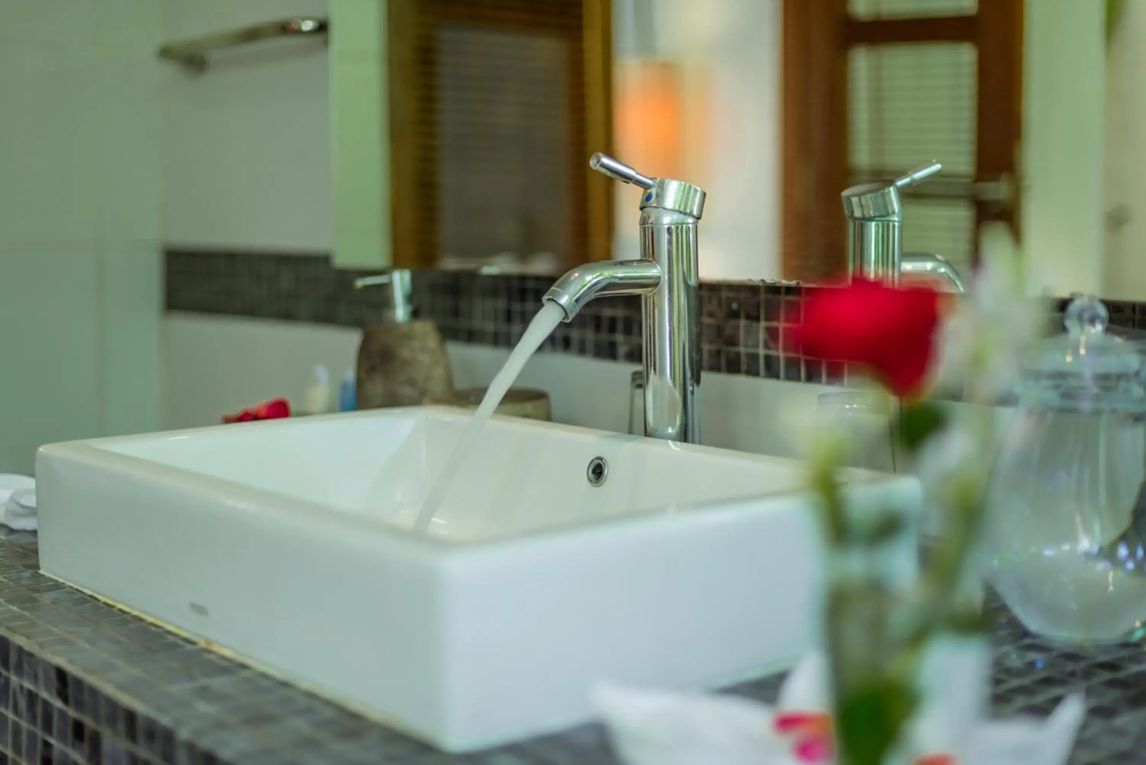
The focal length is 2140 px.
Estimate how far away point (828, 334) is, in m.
1.220
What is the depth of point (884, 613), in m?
1.263
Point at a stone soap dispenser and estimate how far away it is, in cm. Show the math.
Position in the image: (401, 352)
Opposite edges: (392, 269), (407, 405)
Size in the image = sqrt((407 - 392)^2 + (405 - 269)^2) = 137 px
Real size: about 16.0 cm
Depth = focal length * real size / size in the image = 2140 * 16.0 / 137 = 249.9 cm
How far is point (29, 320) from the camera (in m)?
3.346
